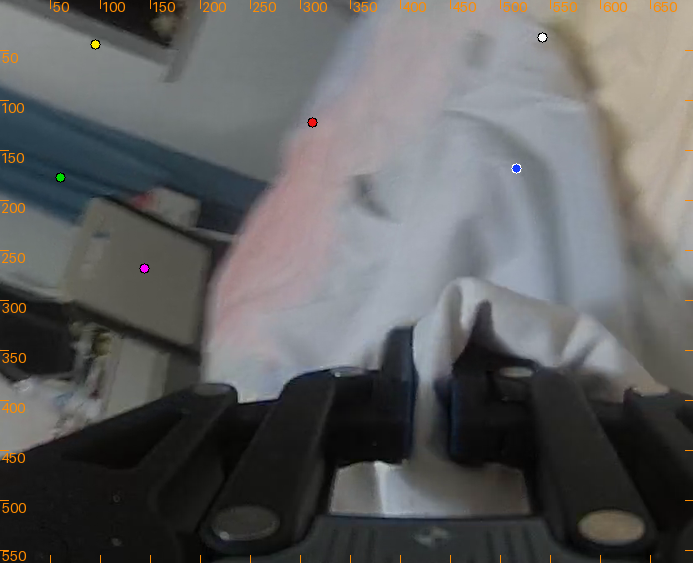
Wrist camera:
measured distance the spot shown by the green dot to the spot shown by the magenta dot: 83cm
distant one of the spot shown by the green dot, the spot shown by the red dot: The spot shown by the green dot
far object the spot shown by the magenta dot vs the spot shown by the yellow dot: The spot shown by the yellow dot
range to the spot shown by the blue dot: 28cm
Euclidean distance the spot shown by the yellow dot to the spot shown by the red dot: 144cm
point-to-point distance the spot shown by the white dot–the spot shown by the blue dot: 10cm
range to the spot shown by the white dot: 32cm
